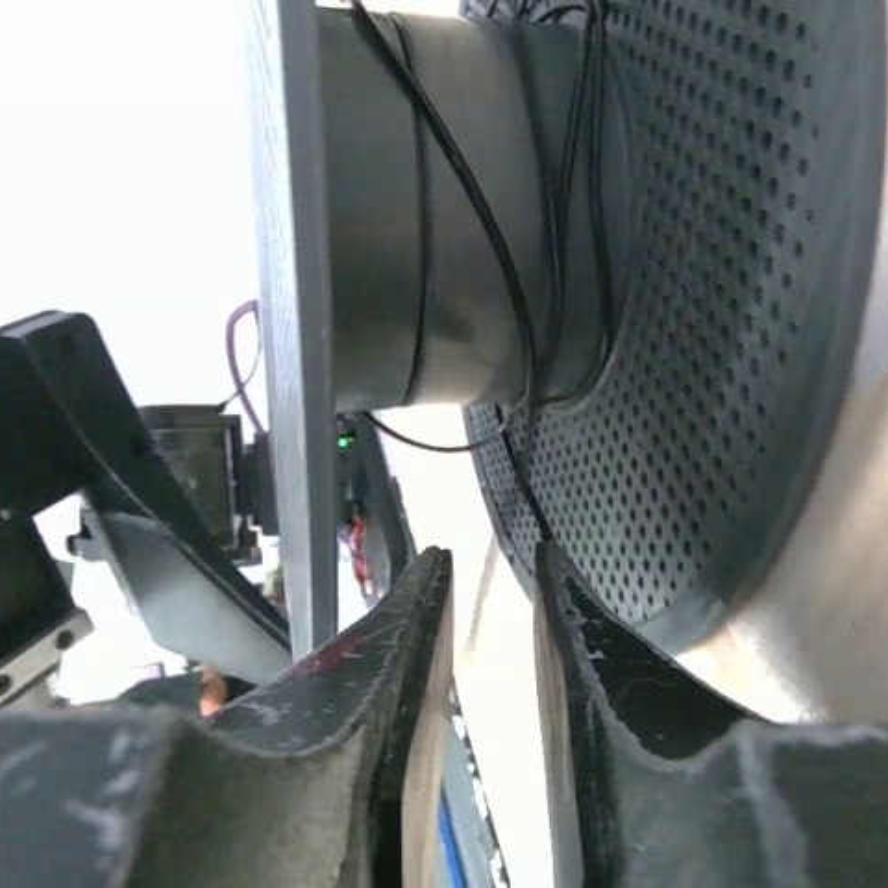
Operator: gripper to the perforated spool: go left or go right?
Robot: Right
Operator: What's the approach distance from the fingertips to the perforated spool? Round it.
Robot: About 1 cm
